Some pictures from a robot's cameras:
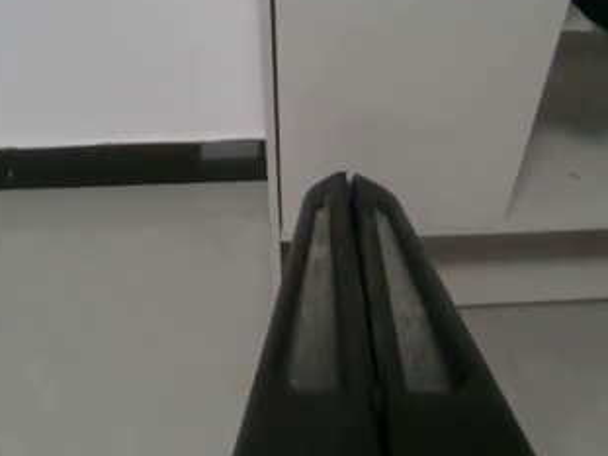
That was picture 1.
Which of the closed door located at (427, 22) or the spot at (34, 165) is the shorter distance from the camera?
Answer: The closed door located at (427, 22)
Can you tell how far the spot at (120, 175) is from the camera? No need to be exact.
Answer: 0.83 m
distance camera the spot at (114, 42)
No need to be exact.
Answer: 0.72 m
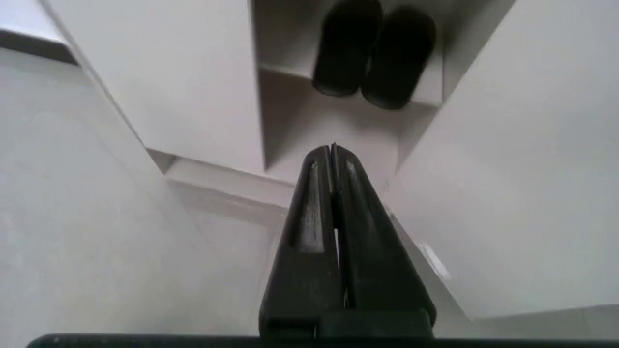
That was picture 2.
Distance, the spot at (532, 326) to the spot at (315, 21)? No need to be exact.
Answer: 0.70 m
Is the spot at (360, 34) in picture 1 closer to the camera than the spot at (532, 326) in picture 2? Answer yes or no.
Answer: Yes
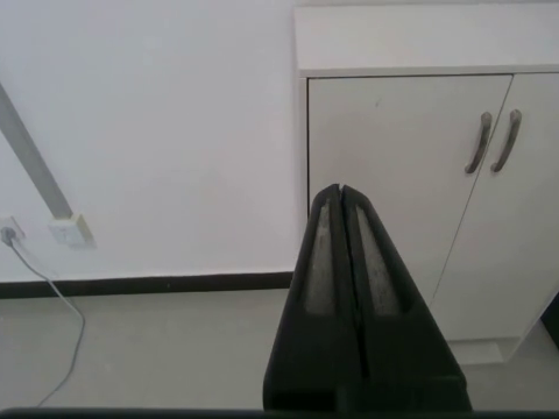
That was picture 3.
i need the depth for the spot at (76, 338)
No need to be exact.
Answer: 0.94 m
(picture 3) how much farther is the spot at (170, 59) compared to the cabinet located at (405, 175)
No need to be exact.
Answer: 0.16 m
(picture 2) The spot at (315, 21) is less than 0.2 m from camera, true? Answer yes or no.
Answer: No
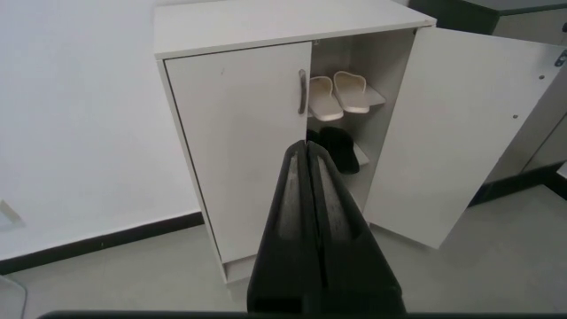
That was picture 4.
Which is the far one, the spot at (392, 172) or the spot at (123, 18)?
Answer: The spot at (392, 172)
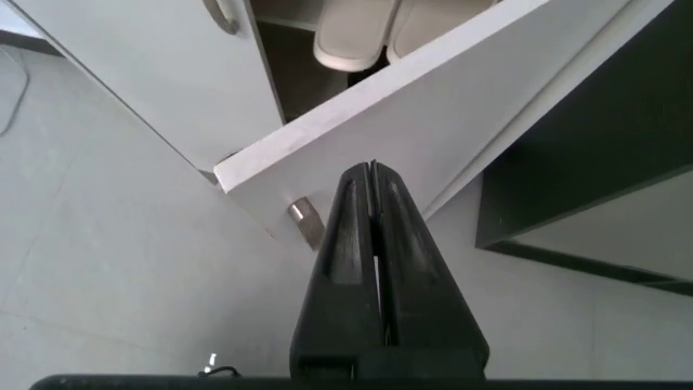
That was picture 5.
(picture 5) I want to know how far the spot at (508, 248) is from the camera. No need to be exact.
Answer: 0.94 m
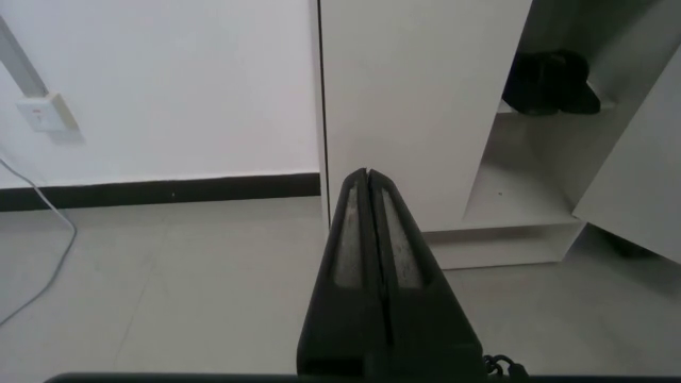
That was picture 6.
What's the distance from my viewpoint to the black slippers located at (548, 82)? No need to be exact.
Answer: 0.51 m
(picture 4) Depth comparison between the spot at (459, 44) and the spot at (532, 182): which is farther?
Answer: The spot at (532, 182)
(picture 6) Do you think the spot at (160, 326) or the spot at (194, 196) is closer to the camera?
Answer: The spot at (160, 326)
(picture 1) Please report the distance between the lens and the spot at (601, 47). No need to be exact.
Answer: 0.76 m
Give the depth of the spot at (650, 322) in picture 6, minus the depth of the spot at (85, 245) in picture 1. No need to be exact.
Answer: -0.19 m
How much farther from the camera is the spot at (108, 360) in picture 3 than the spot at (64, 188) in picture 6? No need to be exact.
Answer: 0.13 m
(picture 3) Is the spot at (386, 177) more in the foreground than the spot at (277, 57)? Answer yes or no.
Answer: Yes
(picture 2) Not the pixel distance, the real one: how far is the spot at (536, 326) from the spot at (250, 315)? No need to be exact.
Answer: 0.57 m
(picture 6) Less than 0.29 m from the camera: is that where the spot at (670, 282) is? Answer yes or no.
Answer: No
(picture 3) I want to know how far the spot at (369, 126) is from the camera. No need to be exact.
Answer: 0.41 m
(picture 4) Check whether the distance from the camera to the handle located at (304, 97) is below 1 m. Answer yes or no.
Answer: Yes
